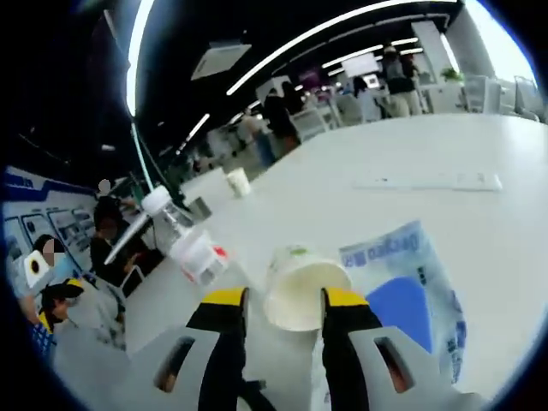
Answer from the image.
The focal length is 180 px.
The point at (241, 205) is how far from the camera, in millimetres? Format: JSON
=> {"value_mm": 545}
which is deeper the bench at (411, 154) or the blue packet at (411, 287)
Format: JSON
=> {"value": "bench"}
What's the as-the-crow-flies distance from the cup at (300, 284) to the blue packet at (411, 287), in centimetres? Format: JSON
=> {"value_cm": 10.4}
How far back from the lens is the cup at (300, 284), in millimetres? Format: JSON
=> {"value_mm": 133}
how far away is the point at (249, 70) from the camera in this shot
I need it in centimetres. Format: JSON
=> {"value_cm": 349.3}
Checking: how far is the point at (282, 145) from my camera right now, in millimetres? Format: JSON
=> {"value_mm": 3443}
